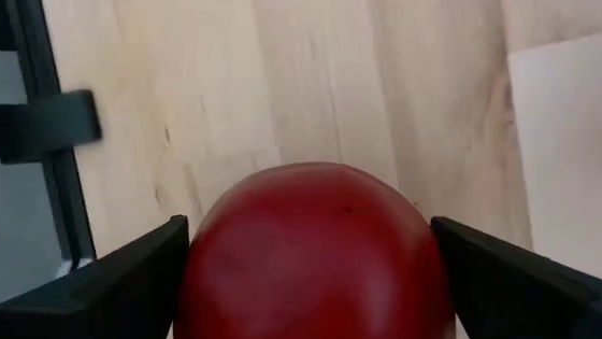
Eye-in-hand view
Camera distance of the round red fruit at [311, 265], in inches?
2.9 in

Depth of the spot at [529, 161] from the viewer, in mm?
132 mm

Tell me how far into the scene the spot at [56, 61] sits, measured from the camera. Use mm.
157 mm

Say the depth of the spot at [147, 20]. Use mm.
149 mm

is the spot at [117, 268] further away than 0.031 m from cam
Yes

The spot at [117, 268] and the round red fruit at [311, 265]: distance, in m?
0.039 m

